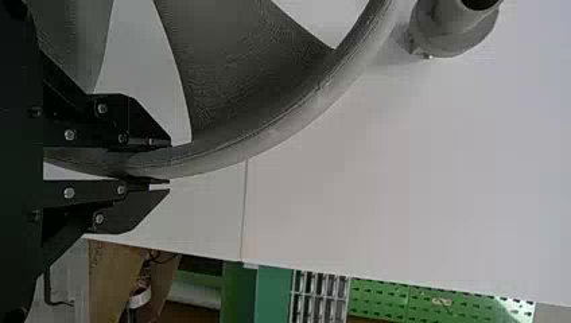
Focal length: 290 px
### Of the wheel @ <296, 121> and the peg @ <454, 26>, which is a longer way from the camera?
The peg

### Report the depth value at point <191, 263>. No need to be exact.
126 centimetres

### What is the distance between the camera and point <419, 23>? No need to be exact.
26 centimetres

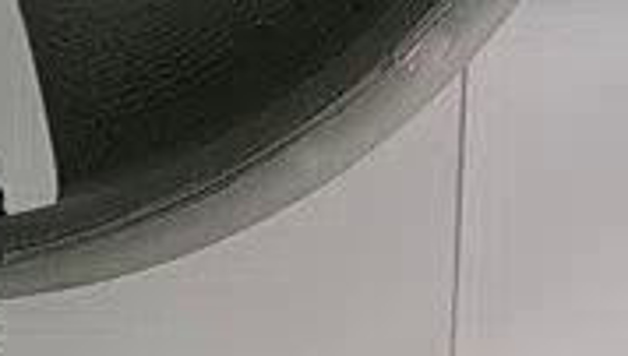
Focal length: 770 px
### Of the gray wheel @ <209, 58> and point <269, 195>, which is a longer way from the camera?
The gray wheel @ <209, 58>

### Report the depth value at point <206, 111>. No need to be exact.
15 centimetres

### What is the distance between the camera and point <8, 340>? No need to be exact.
41 centimetres

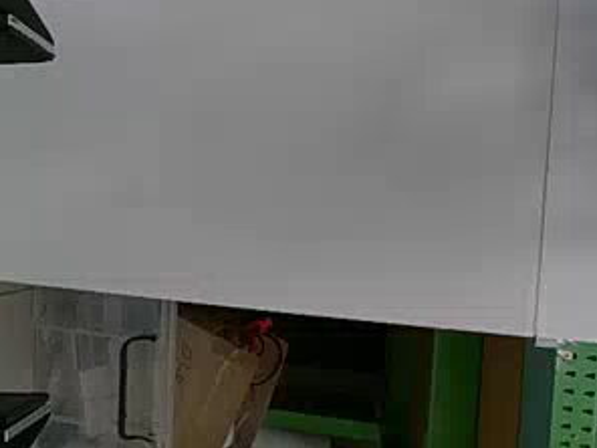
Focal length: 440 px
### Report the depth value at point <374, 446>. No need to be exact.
132 centimetres

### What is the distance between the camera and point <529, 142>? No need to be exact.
44 centimetres

